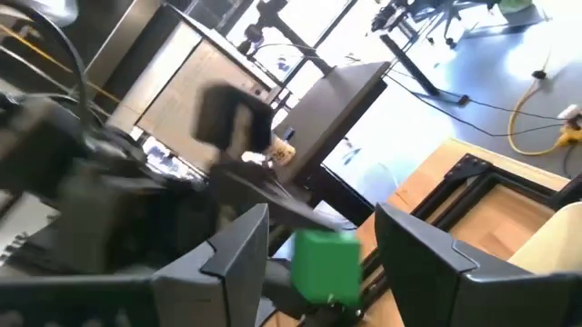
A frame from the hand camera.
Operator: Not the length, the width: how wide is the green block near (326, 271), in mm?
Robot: 36 millimeters or so.
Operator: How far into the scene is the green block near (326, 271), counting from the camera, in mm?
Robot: I'd say 148 millimeters.
